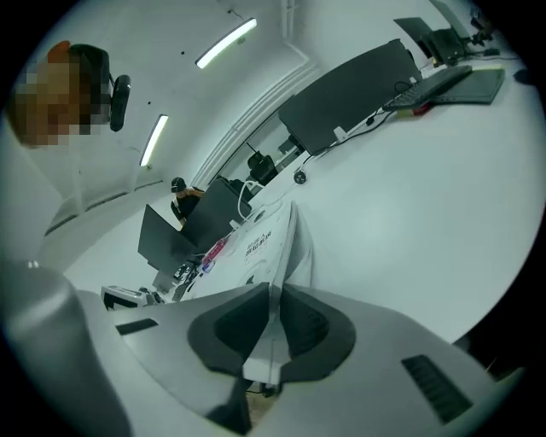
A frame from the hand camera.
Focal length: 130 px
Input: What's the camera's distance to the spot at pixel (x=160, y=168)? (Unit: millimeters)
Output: Around 3010 mm
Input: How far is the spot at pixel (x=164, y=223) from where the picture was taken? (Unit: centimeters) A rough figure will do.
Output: Around 55 cm
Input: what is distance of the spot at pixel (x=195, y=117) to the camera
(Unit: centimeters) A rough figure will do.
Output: Around 239 cm
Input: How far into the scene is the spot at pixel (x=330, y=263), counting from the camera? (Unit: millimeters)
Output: Around 143 mm
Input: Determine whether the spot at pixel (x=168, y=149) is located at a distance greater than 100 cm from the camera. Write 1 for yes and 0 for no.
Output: 1
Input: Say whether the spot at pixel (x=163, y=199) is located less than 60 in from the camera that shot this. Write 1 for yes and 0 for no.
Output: 0
